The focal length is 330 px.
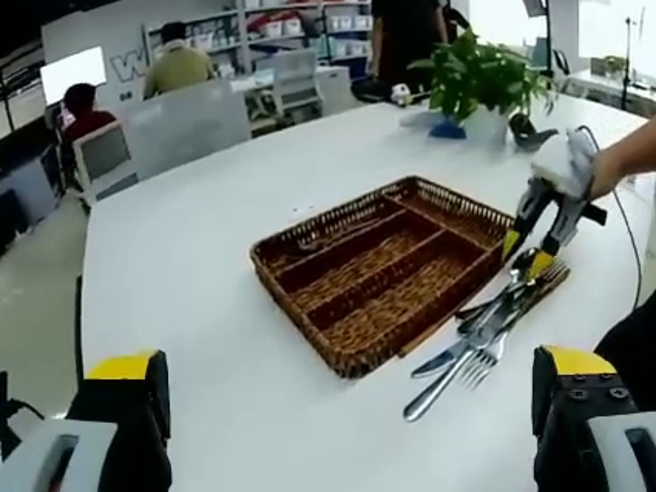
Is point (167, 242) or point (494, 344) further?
point (167, 242)

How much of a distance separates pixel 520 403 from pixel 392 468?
0.15 meters

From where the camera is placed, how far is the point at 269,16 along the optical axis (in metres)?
4.47

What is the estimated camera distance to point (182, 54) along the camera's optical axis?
1.87 m

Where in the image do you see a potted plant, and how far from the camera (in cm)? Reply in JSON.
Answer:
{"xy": [480, 91], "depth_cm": 70.5}

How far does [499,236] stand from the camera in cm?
48.0

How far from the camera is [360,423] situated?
0.969ft

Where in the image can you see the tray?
(377, 269)

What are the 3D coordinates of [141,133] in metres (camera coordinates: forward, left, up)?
(0.980, 0.676, 0.388)

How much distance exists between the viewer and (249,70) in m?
4.83

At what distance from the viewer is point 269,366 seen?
36.6 centimetres

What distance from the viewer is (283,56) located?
97.51 inches

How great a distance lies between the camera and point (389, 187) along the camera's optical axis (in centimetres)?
59.5

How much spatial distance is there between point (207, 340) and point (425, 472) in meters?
0.31

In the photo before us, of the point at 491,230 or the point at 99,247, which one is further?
the point at 99,247

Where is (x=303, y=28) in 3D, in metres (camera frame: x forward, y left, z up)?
(3.444, 0.332, 2.730)

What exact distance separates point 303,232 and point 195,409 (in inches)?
12.59

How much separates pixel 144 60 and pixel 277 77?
3.33 meters

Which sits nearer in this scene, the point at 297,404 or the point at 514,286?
the point at 297,404
